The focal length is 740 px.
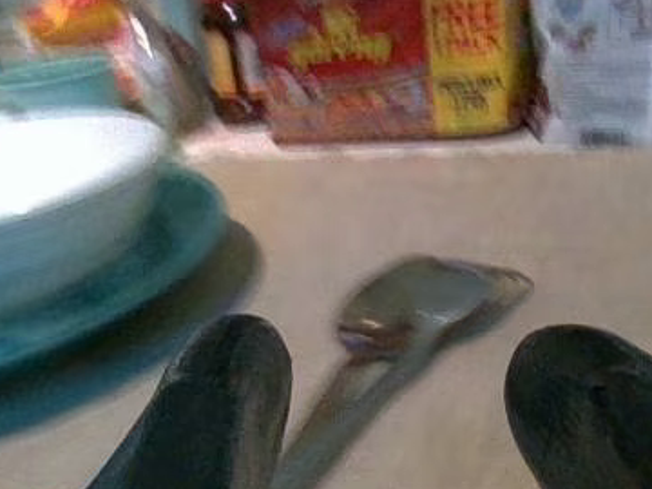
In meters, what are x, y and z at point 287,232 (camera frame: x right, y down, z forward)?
(-0.019, -0.006, 0.370)

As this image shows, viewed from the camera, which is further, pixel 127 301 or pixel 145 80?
pixel 145 80

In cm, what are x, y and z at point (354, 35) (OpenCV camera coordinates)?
(1.8, -12.8, 46.5)

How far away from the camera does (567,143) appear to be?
42.8cm

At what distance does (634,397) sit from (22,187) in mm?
312

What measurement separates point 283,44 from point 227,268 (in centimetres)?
20.4

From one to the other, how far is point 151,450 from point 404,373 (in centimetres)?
17.7

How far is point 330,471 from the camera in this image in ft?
0.664

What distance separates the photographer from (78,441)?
231 mm

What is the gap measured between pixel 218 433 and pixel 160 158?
0.220 metres

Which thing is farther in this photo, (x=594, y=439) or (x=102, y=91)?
(x=102, y=91)

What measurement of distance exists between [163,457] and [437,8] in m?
0.415

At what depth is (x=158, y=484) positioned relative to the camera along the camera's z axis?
0.064 meters

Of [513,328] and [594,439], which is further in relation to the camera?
[513,328]

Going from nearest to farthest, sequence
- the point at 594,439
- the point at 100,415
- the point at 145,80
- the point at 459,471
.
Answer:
the point at 594,439
the point at 459,471
the point at 100,415
the point at 145,80

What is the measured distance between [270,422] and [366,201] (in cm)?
30.3

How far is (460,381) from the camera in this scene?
233 mm

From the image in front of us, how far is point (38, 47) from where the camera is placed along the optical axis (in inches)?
20.63

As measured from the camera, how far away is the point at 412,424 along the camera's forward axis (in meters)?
0.216

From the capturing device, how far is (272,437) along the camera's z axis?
0.094 metres

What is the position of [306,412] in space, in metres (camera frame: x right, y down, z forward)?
(-0.006, 0.053, 0.229)

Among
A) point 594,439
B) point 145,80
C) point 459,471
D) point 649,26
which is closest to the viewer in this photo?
point 594,439

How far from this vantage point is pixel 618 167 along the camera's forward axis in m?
0.382
